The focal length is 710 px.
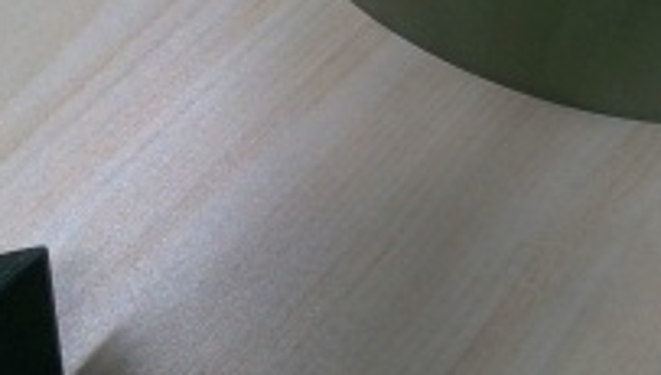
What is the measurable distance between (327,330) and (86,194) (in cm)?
4.4

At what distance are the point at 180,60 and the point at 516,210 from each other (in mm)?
63

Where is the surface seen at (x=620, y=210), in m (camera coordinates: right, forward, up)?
(0.045, 0.110, -0.004)

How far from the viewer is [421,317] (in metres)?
0.102

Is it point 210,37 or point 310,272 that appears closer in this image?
point 310,272

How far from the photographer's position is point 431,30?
121 millimetres

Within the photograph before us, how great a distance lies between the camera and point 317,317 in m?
0.102

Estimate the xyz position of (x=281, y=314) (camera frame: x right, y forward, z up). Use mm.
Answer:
(-7, 102, -19)

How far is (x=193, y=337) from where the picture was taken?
10.0 centimetres

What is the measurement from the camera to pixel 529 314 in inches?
4.01

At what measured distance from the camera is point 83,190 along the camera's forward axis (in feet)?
0.369

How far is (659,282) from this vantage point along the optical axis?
0.104 metres

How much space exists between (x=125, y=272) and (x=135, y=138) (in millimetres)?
24

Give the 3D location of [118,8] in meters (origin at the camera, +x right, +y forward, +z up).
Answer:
(-0.039, 0.131, 0.033)

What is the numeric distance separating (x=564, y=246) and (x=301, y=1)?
6.4 centimetres

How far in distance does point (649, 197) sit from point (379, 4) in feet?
0.183

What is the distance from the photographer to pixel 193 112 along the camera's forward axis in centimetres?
12.0

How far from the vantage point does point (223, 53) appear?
12.6cm

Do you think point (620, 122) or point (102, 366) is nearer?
point (102, 366)

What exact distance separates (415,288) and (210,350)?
31 millimetres
